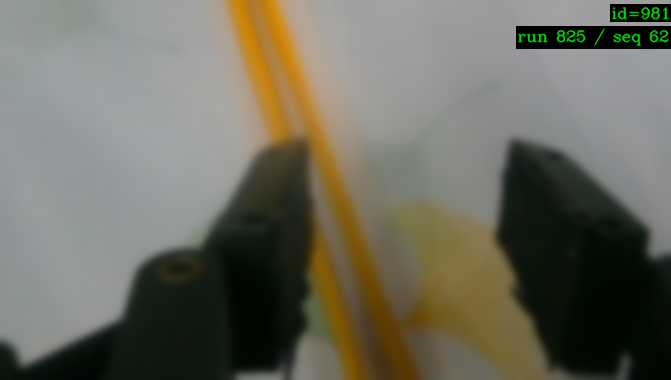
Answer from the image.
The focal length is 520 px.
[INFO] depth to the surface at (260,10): 171 millimetres
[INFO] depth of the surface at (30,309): 161 millimetres
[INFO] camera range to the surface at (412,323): 149 millimetres
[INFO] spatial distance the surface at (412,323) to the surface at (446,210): 33 millimetres
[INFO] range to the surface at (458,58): 161 millimetres
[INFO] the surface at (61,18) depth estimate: 175 millimetres
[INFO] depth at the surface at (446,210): 152 millimetres
